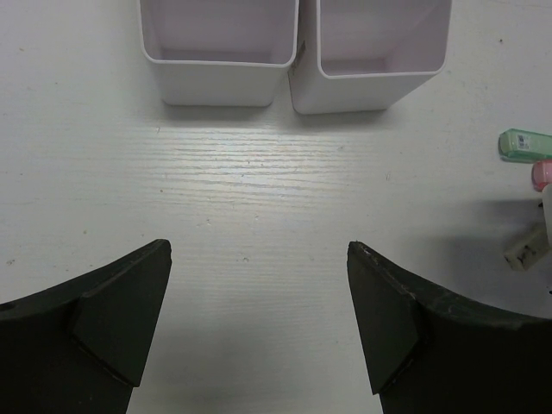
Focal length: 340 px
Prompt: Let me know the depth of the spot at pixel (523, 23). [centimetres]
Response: I'd say 33.5 cm.

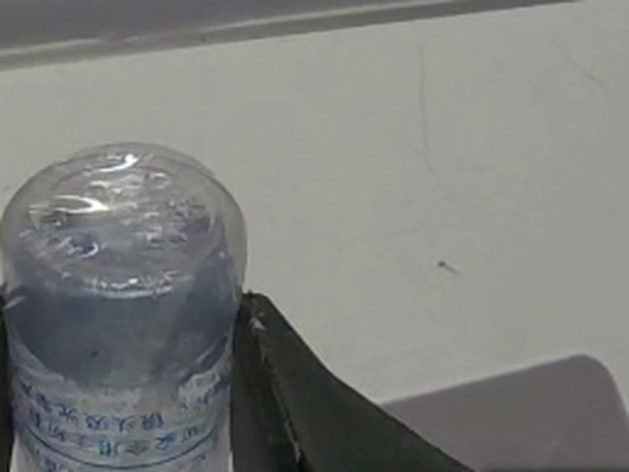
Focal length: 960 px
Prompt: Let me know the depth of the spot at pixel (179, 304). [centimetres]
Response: I'd say 13.0 cm.

